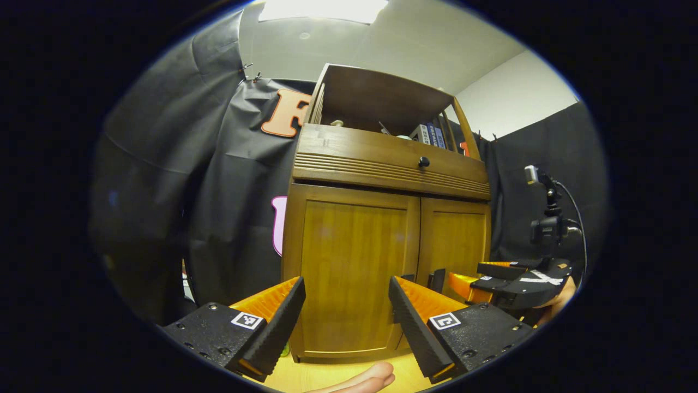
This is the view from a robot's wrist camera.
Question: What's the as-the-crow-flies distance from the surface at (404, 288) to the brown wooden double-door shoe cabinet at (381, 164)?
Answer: Roughly 29.8 centimeters.

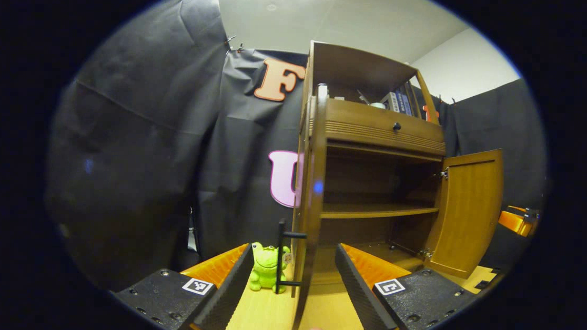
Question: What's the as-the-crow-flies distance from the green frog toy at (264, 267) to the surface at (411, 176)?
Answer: Roughly 78.8 centimeters.

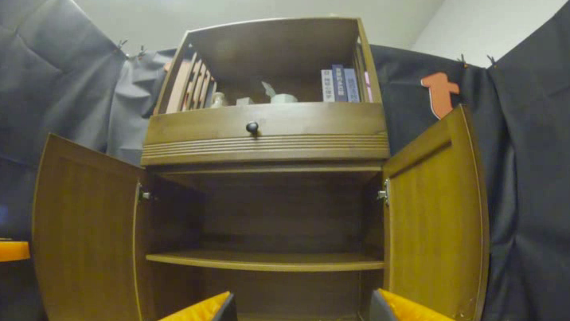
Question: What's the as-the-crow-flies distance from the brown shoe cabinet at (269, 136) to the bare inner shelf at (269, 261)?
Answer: Roughly 28.2 centimeters.

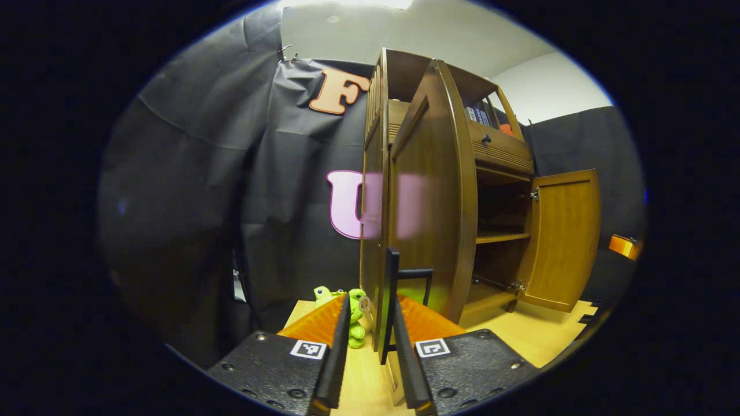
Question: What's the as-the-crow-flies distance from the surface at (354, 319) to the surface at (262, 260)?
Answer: Roughly 36.7 centimeters.

